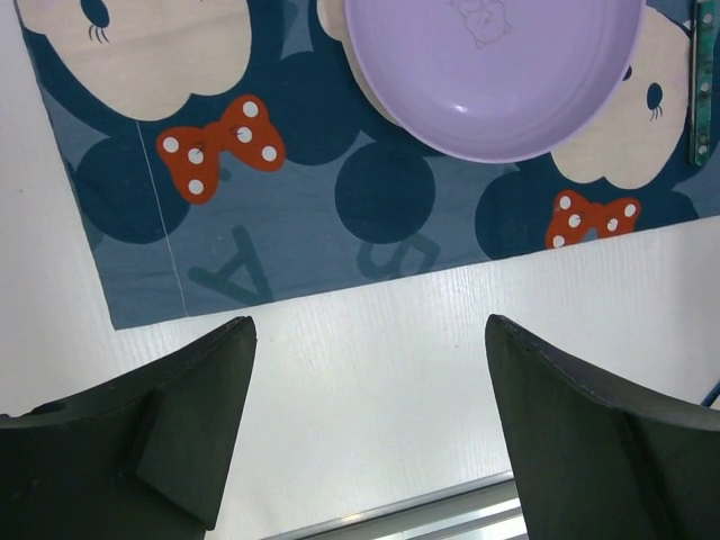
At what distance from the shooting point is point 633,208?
0.343 m

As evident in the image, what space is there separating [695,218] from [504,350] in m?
0.329

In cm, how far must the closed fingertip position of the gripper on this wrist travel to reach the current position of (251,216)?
18.0

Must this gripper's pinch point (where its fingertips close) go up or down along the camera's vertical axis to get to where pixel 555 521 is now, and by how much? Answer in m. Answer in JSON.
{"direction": "down", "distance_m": 0.034}

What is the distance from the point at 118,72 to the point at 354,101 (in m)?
0.148

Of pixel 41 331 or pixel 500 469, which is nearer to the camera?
pixel 41 331

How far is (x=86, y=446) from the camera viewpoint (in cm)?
6.2

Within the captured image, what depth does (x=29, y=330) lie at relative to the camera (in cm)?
29.4

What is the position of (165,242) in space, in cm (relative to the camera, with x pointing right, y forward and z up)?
(-13.5, 29.5, 1.9)

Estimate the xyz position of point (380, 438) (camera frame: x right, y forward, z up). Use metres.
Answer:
(0.012, 0.354, -0.135)

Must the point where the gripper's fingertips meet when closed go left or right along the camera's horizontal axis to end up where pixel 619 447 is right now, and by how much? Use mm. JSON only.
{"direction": "right", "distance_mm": 39}

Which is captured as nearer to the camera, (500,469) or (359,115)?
(359,115)

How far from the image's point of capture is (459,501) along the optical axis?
0.379 m

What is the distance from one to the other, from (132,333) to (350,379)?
0.526 feet

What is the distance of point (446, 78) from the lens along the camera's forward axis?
11.74 inches

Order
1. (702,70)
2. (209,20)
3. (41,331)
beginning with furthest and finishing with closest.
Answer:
(702,70) → (41,331) → (209,20)

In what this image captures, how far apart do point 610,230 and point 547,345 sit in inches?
10.97

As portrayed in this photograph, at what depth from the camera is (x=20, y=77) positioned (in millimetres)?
263

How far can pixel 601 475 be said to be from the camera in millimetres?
74

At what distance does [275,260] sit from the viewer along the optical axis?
0.310m

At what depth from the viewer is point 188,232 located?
0.972 feet

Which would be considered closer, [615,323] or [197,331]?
[197,331]

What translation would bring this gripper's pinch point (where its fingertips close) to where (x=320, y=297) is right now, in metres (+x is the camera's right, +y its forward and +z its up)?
(-0.034, 0.172, 0.000)

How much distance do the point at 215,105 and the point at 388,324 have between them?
0.194 m

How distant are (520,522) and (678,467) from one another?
0.406m

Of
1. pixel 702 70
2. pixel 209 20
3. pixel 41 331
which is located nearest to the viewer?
pixel 209 20

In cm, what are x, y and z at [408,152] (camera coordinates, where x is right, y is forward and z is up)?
(3.0, 30.8, 8.3)
